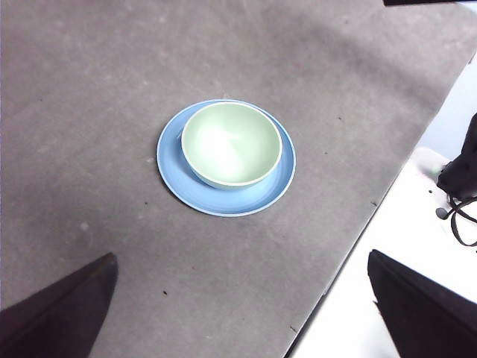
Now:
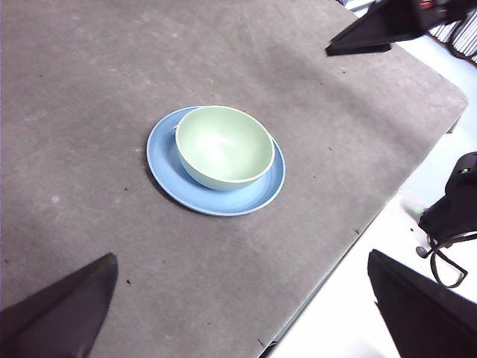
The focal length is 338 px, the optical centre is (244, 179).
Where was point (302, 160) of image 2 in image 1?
[312, 137]
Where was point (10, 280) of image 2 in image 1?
hidden
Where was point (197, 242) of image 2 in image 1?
[220, 243]
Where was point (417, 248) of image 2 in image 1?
[437, 210]
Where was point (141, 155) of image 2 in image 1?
[154, 165]
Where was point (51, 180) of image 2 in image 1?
[77, 207]
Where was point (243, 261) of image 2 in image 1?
[266, 254]
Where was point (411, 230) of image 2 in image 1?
[430, 192]
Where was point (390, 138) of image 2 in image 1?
[402, 91]
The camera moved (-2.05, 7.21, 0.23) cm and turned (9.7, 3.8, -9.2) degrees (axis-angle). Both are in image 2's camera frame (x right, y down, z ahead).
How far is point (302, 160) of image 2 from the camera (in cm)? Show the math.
Same point in image 1: (312, 137)
Lens distortion: small
Corrected for the turn = (312, 137) rotated by (-9.7, -3.8, 9.2) degrees = (290, 204)
Disparity in y = 204 - 160 = 44 px
Pixels from centre = 204 - 179 = 25 px
Depth = (focal length · move down - pixels from centre · move ahead) / disparity = (338 · 7.21 - 25 · 0.23) / 44 = (2436.98 - 5.75) / 44 = 2431.23 / 44 = 55.3 cm
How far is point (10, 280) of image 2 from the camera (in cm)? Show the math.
Same point in image 1: hidden, so can't triangulate
Depth ≈ 34.2 cm
